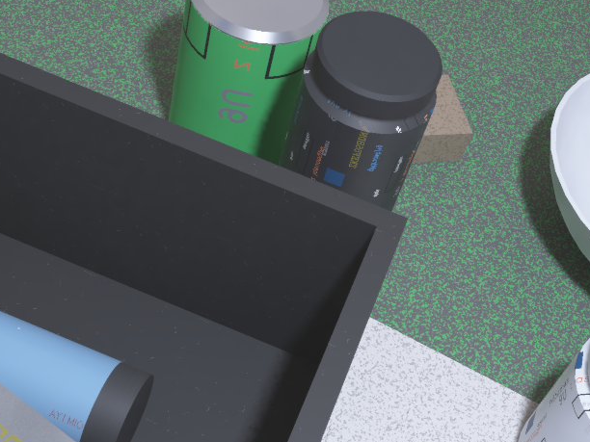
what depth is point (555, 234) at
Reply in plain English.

The distance between the lens and point (555, 234) is 65.1 centimetres.

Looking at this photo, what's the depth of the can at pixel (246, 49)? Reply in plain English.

The z-distance from the camera to the can at pixel (246, 49) is 55.2 centimetres.

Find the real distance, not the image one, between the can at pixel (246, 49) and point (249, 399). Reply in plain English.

Measured in 3D, the distance from the can at pixel (246, 49) to point (249, 399) is 17.5 centimetres.

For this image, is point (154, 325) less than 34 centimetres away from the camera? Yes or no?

no

